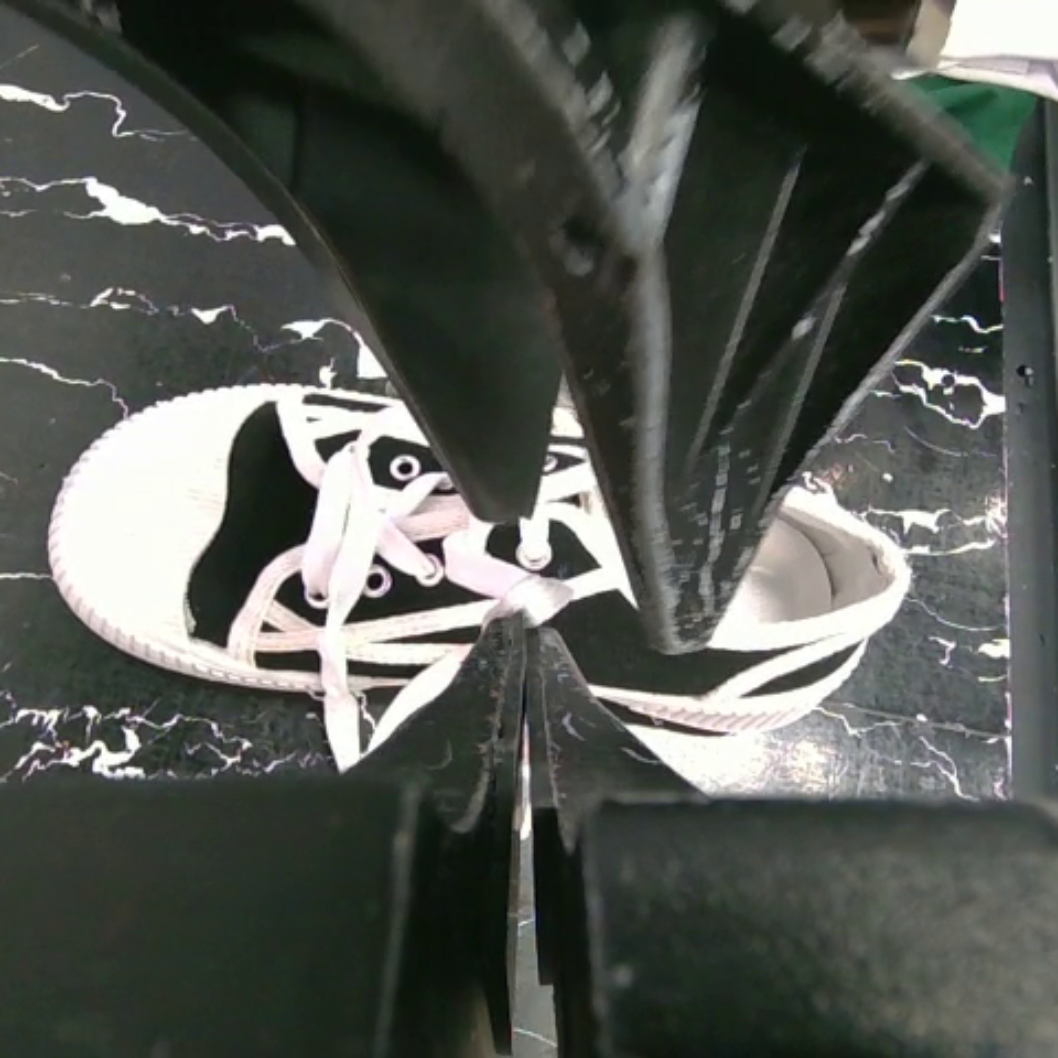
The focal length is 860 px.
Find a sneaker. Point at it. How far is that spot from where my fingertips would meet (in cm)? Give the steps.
Where the fingertips would meet: pixel (532, 649), depth ≈ 14.9 cm
Sneaker: pixel (272, 538), depth ≈ 24.2 cm
Ahead = object depth - fingertip depth = 24.2 - 14.9 = 9.3 cm
Right of the fingertips ≈ -7.5 cm
Down from the fingertips ≈ -1.9 cm
Total distance = √(ahead² + right² + down²) = √(9.3² + (-7.5)² + (-1.9)²) = 12.1 cm
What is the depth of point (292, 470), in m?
0.249
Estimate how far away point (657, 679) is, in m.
0.237
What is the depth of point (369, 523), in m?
0.235
